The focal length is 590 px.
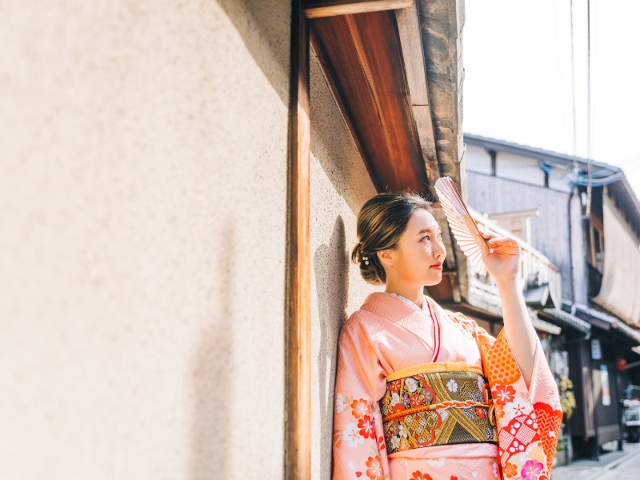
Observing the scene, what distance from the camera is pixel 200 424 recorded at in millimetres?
1284

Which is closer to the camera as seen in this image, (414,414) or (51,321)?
(51,321)

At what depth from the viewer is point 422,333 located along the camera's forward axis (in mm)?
2810

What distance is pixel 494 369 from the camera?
9.57ft

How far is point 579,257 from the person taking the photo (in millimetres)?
16235

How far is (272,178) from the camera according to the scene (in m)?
1.84

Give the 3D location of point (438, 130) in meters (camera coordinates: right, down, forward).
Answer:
(0.71, -0.66, 3.55)

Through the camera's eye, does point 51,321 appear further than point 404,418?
No

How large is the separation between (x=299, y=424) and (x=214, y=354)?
2.01 ft

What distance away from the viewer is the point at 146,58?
112 cm

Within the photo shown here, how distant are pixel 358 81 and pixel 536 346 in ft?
5.26

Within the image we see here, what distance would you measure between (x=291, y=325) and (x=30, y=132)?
3.96 ft

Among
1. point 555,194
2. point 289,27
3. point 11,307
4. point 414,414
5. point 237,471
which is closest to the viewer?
point 11,307

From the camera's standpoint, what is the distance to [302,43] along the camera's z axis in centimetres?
218

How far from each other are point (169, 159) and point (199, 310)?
0.34 metres

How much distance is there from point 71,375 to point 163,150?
0.48 m

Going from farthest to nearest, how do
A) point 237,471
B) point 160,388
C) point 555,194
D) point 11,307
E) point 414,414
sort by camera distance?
point 555,194
point 414,414
point 237,471
point 160,388
point 11,307

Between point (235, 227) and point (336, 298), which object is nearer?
point (235, 227)

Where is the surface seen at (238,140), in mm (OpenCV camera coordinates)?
(-216, -263, 1566)

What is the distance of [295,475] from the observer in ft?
5.96

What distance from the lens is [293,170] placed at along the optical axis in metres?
2.03

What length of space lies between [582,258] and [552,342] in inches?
129

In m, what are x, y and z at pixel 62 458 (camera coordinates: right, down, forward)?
(-0.37, 0.32, 0.86)
